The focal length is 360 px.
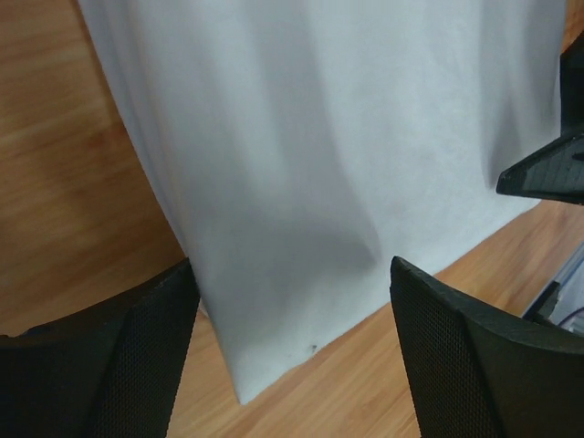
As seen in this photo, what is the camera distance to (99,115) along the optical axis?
111 mm

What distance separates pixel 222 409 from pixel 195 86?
0.165m

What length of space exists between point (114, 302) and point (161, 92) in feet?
0.198

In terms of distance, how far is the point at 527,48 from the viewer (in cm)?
19.9

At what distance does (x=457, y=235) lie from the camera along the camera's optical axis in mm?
208

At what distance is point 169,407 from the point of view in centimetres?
11.5

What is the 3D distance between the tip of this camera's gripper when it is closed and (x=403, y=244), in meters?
0.065

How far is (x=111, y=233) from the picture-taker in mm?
125

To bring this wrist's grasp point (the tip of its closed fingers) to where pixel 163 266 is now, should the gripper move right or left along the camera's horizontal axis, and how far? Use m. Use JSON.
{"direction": "left", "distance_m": 0.053}

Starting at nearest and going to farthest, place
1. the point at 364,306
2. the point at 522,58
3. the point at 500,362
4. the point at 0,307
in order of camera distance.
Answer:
1. the point at 500,362
2. the point at 0,307
3. the point at 364,306
4. the point at 522,58

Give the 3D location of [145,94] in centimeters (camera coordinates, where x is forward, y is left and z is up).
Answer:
(10.6, 4.6, 3.8)

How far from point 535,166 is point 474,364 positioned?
0.137 metres

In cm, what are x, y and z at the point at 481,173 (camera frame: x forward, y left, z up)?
(20.5, -10.6, 2.8)

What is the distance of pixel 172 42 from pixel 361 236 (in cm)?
10.7

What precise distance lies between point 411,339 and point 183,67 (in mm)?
114

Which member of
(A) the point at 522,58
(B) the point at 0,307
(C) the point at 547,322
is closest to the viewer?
(B) the point at 0,307

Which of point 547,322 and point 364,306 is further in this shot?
point 547,322

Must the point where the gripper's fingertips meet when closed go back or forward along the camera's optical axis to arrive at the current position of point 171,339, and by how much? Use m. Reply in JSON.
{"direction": "back", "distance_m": 0.034}

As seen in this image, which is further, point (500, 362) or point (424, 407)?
point (424, 407)

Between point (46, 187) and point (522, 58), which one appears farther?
point (522, 58)

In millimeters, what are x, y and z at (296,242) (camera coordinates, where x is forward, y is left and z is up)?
(143, 1, -8)

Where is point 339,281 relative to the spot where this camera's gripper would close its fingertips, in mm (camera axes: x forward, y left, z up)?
(12, -20, -7)

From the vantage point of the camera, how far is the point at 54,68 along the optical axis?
101 millimetres

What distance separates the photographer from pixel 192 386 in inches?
6.78

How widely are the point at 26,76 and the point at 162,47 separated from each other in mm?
39

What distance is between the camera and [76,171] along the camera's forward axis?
11.2cm

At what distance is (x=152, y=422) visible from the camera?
10.2 centimetres
